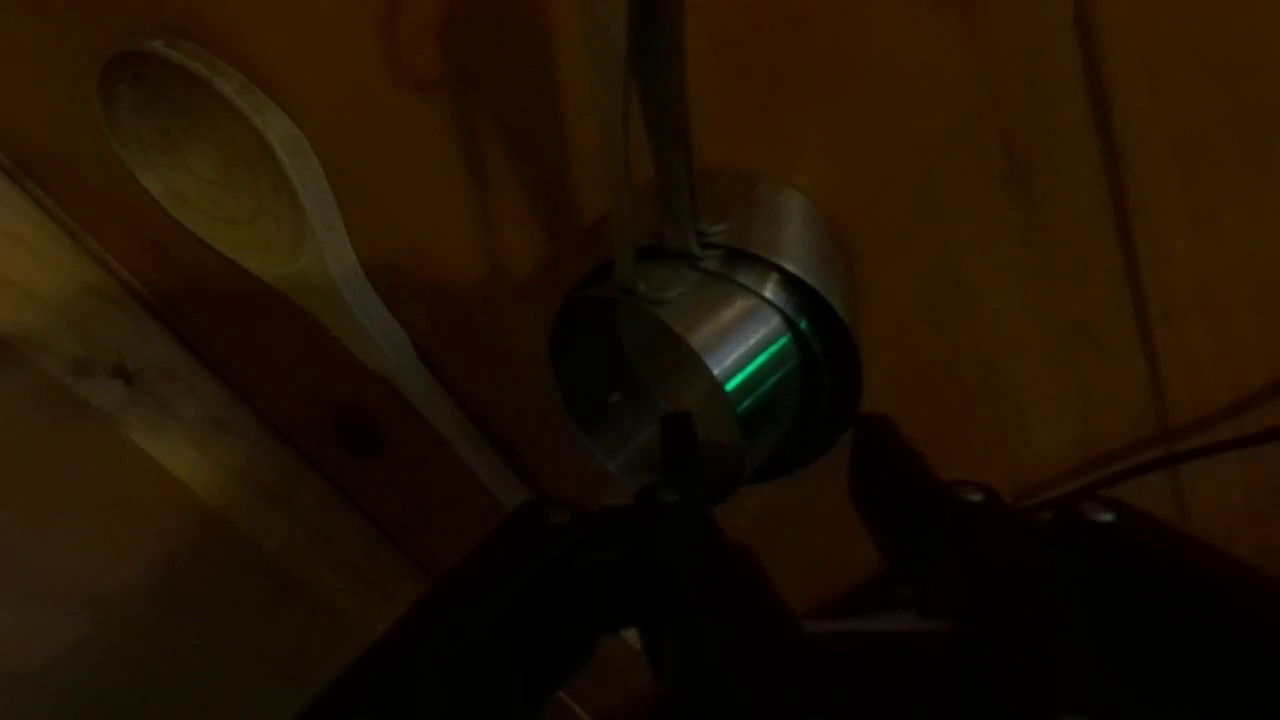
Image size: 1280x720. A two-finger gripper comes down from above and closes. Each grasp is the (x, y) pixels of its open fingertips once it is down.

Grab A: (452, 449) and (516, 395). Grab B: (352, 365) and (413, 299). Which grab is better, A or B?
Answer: B

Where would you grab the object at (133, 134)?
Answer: [[316, 344], [412, 271]]

